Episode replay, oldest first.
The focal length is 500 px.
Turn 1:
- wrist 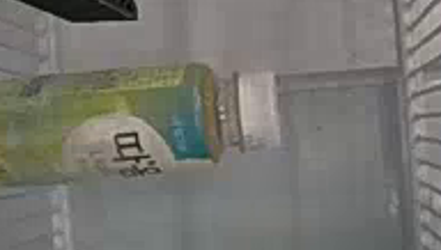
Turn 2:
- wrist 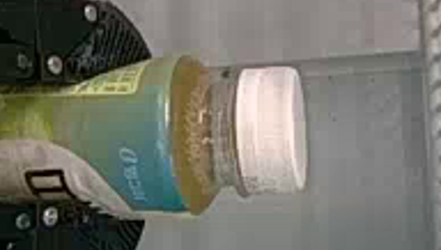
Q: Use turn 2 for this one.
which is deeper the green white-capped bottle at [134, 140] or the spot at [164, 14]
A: The spot at [164, 14].
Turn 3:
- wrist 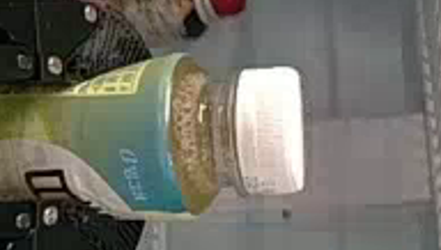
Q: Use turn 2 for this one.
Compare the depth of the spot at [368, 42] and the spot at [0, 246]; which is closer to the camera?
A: The spot at [0, 246].
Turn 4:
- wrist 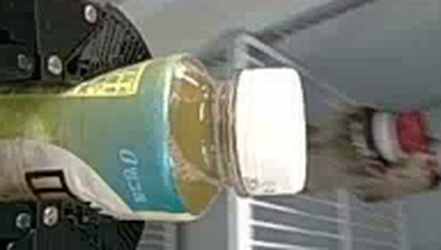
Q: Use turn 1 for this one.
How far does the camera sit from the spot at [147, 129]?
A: Approx. 24.2 centimeters.
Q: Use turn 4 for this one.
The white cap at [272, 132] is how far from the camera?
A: Approx. 14.1 centimeters.
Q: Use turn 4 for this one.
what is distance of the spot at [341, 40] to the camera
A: Approx. 48.2 centimeters.
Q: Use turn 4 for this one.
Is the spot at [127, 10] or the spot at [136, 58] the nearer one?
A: The spot at [136, 58].
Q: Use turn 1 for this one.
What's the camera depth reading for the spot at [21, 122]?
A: Approx. 25.4 centimeters.
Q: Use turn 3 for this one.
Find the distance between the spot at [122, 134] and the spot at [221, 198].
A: Approx. 37.4 centimeters.
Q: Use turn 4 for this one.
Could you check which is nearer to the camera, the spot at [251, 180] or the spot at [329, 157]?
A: The spot at [251, 180].
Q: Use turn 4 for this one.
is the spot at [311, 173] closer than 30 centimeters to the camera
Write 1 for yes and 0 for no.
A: 0
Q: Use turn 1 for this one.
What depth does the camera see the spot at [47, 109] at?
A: Approx. 25.2 centimeters.
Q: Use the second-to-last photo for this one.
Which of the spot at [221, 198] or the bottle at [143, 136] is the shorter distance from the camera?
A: The bottle at [143, 136].
